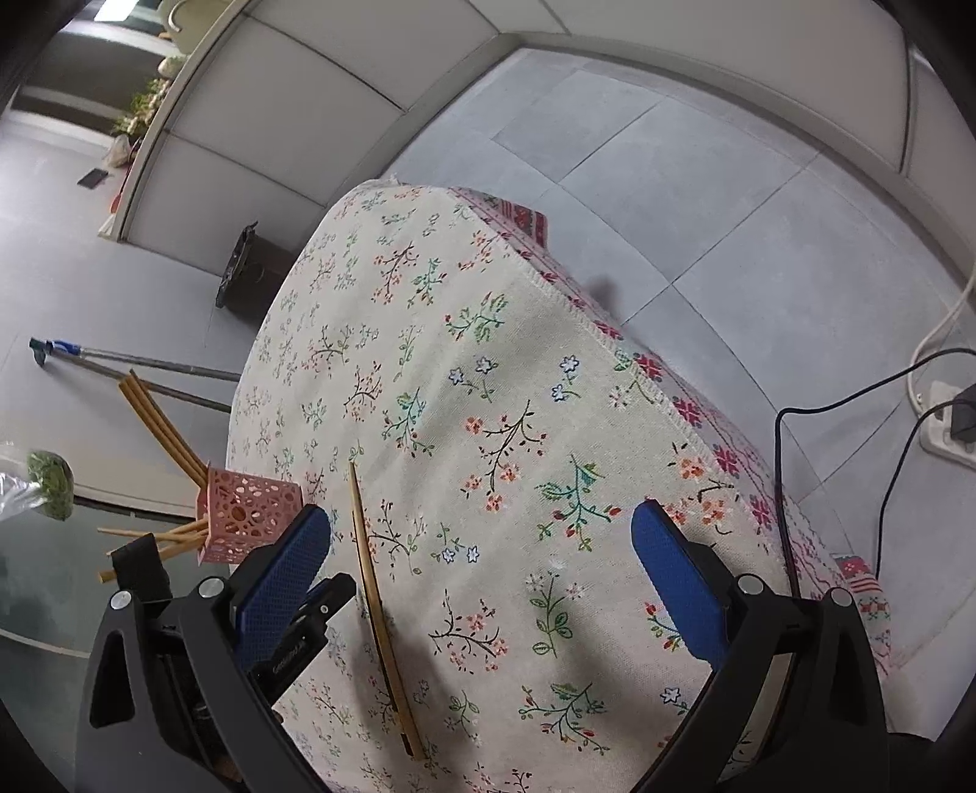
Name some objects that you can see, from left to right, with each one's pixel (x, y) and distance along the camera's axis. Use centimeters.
pink plastic basket: [246, 512]; 28.1 cm
black trash bin: [257, 268]; 89.3 cm
wooden chopstick: [394, 684]; 20.8 cm
floral tablecloth: [504, 435]; 20.2 cm

